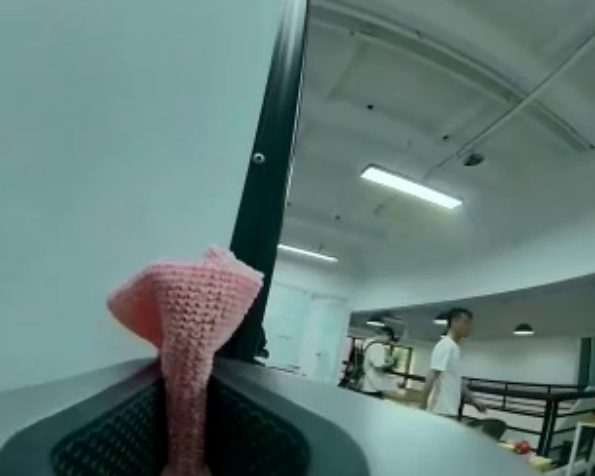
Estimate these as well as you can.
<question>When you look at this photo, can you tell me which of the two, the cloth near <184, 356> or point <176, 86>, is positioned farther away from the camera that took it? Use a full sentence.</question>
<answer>Looking at the cloth near <184, 356> and point <176, 86>, the one further back is point <176, 86>.</answer>
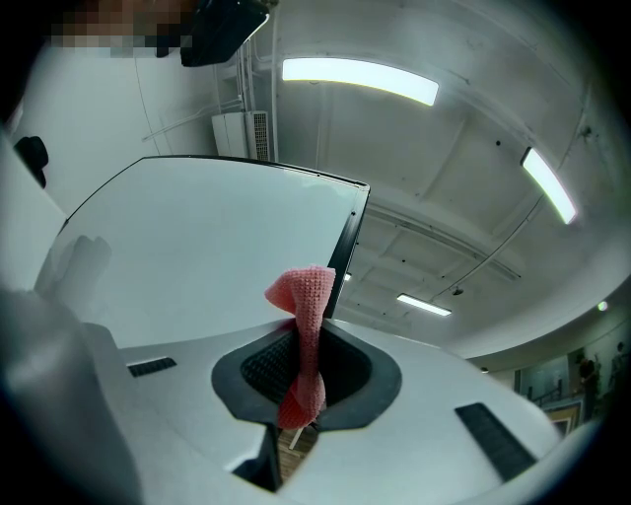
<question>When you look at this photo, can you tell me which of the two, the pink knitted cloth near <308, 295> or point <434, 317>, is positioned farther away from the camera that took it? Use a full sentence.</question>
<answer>Looking at the pink knitted cloth near <308, 295> and point <434, 317>, the one further back is point <434, 317>.</answer>
